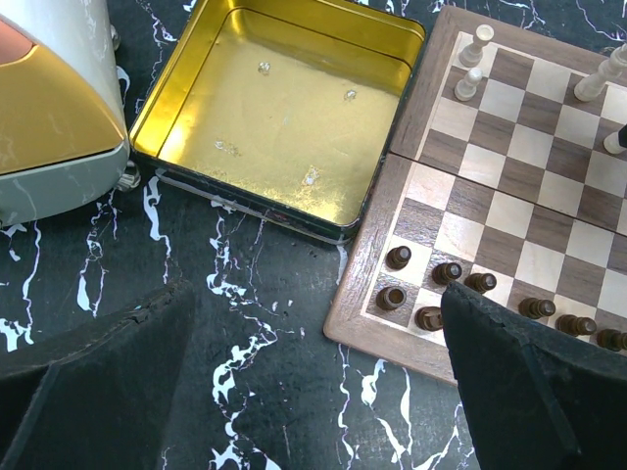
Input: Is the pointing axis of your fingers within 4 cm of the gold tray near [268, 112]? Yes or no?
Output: no
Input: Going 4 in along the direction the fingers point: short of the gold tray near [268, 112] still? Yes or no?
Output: yes
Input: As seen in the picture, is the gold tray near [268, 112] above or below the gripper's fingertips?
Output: The gold tray near [268, 112] appears above the gripper's fingertips in the picture.
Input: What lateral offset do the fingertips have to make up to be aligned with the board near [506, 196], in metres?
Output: Around 0.137 m to the right.
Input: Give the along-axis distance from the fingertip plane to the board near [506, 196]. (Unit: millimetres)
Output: Around 142 mm forward.
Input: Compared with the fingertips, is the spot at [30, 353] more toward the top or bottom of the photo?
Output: The spot at [30, 353] is nearer the bottom of the photo than the fingertips.
